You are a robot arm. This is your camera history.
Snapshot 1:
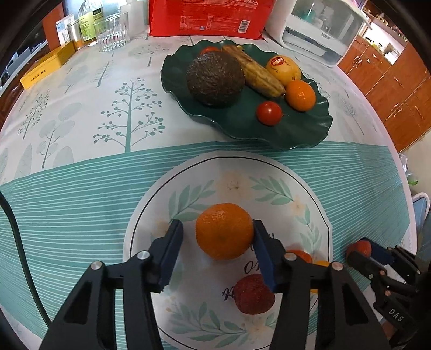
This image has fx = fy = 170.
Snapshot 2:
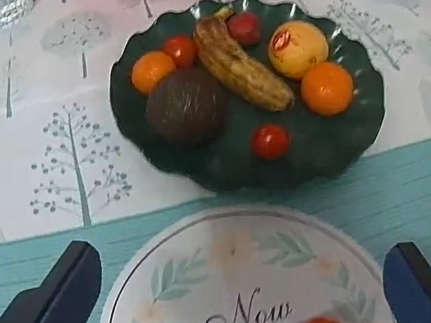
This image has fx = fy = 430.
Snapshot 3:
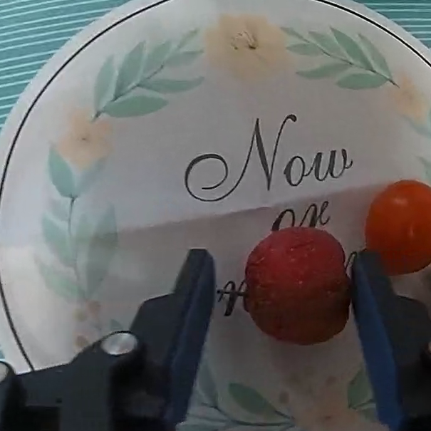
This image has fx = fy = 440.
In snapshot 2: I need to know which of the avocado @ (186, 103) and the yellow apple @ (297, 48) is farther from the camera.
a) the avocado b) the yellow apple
b
